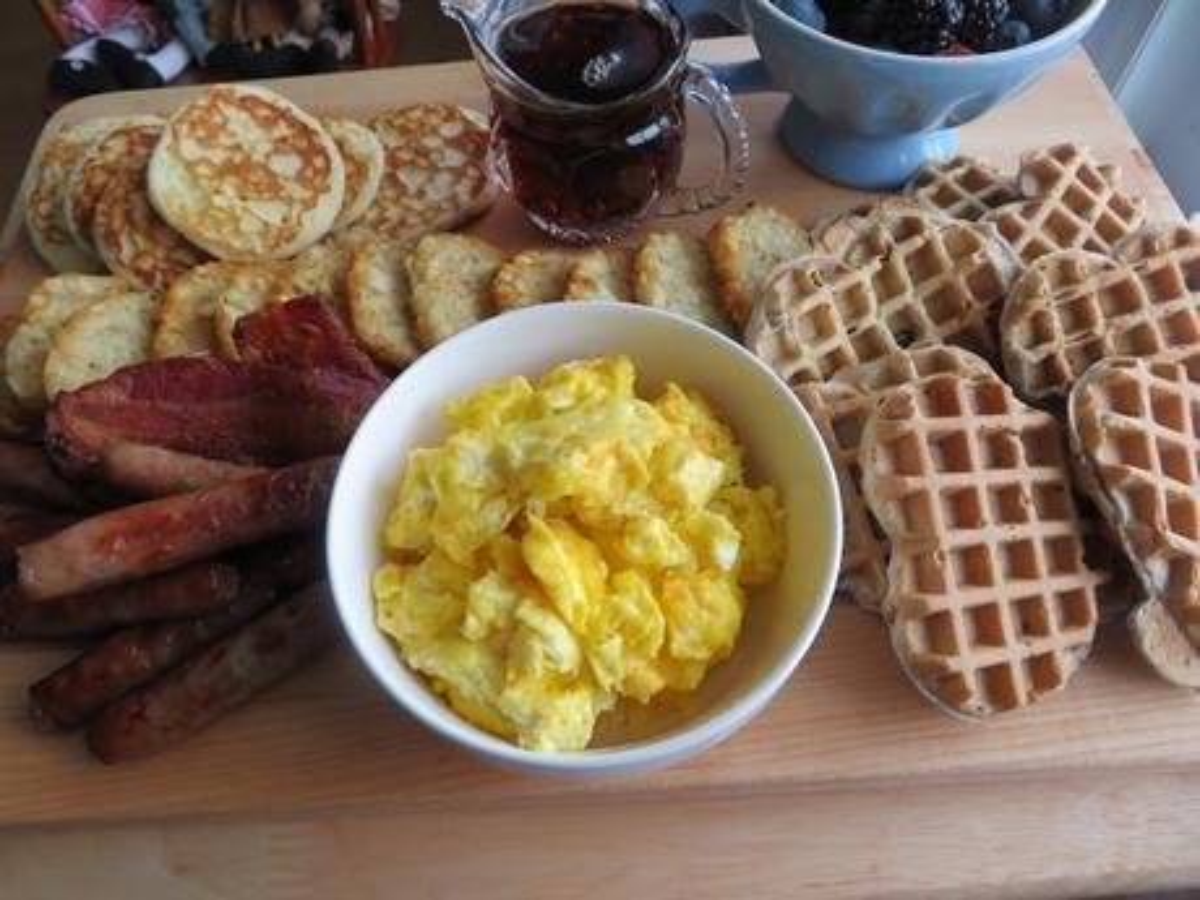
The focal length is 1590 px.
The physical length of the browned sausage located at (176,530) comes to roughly 3.9 inches.
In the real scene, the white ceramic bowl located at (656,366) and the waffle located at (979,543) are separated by 4.6 inches, point to point.
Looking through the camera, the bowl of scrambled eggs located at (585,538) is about 18.0 inches away.
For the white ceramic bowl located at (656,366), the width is 5.9 inches.
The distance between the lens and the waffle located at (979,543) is 19.7 inches.
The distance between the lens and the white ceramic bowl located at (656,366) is 20.0 inches.
